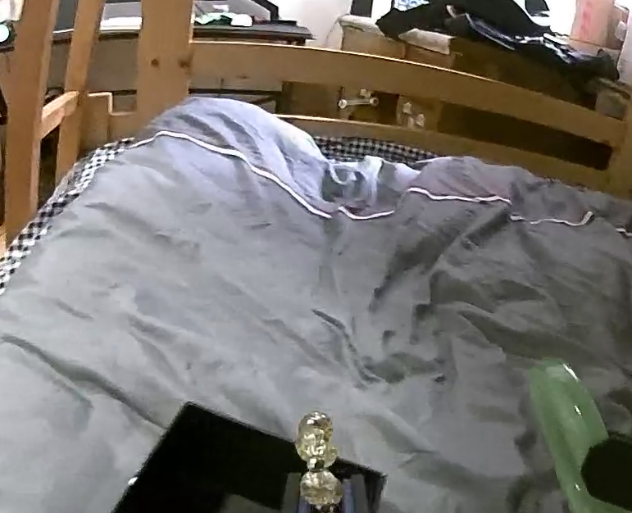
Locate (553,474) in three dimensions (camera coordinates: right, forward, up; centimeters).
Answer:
(18.2, 32.6, -15.7)

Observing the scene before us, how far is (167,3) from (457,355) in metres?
0.77

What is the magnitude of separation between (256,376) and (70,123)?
73.0 centimetres

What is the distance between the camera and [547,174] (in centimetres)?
110.1

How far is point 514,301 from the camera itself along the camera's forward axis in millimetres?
512

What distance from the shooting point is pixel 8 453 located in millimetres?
240

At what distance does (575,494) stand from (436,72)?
96.0cm

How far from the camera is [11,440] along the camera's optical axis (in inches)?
9.79

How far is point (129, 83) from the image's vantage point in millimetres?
1835

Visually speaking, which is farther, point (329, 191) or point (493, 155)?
point (493, 155)

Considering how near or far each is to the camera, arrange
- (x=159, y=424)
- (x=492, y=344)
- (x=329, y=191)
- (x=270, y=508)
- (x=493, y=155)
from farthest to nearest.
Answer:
(x=493, y=155)
(x=329, y=191)
(x=492, y=344)
(x=159, y=424)
(x=270, y=508)

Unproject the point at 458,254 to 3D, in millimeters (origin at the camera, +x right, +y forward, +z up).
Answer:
(161, 564, 6)

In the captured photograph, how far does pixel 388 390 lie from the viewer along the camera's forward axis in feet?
1.28

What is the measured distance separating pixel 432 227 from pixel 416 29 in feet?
2.57

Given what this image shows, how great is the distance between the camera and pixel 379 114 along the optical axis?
5.735ft

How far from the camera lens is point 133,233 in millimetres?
441

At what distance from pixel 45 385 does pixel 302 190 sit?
0.43 metres

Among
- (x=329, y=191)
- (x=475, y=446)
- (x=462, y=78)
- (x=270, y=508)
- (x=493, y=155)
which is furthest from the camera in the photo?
(x=493, y=155)

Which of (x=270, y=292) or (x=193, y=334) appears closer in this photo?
(x=193, y=334)

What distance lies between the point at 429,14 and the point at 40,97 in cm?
88.5

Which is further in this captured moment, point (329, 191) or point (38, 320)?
point (329, 191)

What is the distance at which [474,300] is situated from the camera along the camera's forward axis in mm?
505

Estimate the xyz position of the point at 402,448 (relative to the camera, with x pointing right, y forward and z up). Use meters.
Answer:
(0.058, 0.317, -0.127)
